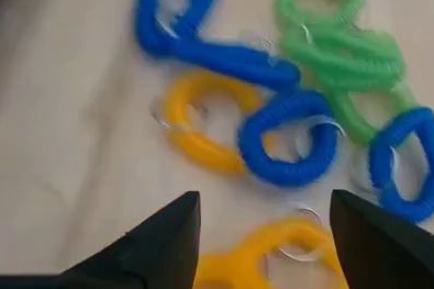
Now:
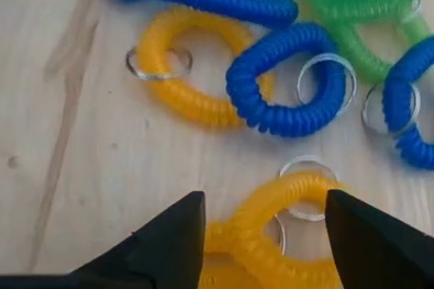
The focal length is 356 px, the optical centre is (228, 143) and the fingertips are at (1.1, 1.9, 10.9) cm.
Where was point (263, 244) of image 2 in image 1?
[257, 276]
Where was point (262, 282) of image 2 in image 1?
out of view
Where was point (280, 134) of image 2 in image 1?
[279, 184]
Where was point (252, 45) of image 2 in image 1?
[260, 106]
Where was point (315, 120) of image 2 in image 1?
[310, 173]
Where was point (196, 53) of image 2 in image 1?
[211, 106]
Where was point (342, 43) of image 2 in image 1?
[337, 107]
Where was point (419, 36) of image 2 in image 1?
[403, 105]
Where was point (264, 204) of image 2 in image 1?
[260, 242]
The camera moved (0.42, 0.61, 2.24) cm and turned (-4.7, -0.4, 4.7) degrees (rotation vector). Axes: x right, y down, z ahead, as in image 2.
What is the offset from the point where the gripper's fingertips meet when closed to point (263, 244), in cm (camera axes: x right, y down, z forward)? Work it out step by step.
Same point in image 1: (257, 276)
Lens distortion: small
Corrected for the turn = (257, 276) rotated by (4.7, 0.4, -4.7) degrees = (268, 241)
Parallax in x = 268 − 263 = 5 px, too small to triangulate
Estimated depth ≈ 10.9 cm
Right of the camera = (x − centre x) × depth / focal length = (263 − 228) × 10.9 / 356 = 1.1 cm
Down from the camera = (y − centre y) × depth / focal length = (244 − 143) × 10.9 / 356 = 3.1 cm
From the fingertips = (right, down, depth) − fingertips = (1.1, 3.1, 10.9) − (1.1, 1.9, 10.9) = (0.0, 1.2, 0.0) cm
Is that point where the fingertips would close? maybe
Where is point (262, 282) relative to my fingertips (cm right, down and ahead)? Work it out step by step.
Same point in image 1: out of view, so can't triangulate
Estimated depth ≈ 10.9 cm
Right of the camera = (x − centre x) × depth / focal length = (262 − 228) × 10.9 / 356 = 1.0 cm
Down from the camera = (y − centre y) × depth / focal length = (282 − 143) × 10.9 / 356 = 4.3 cm
From the fingertips = (right, down, depth) − fingertips = (1.0, 4.3, 10.9) − (1.1, 1.9, 10.9) = (-0.1, 2.4, 0.0) cm
Is that point where the fingertips would close? no
